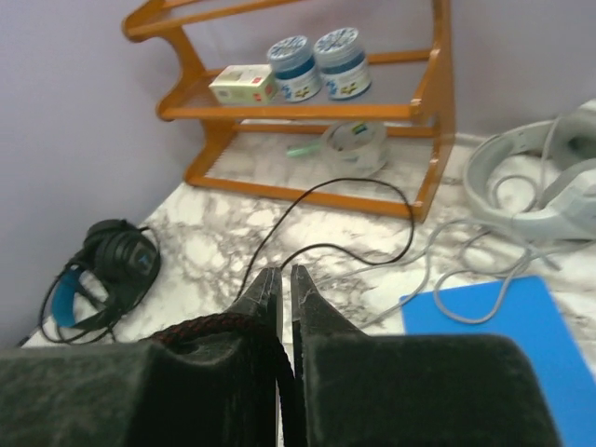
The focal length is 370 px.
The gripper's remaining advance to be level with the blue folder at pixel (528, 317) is 0.093 meters.
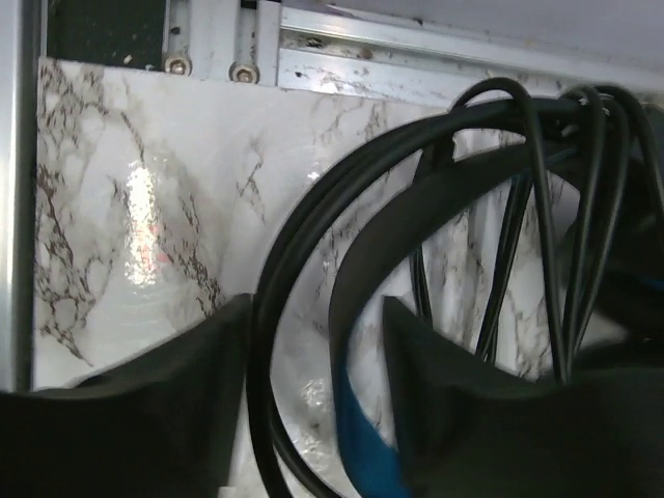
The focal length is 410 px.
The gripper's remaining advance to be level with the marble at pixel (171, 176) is 0.048 meters.
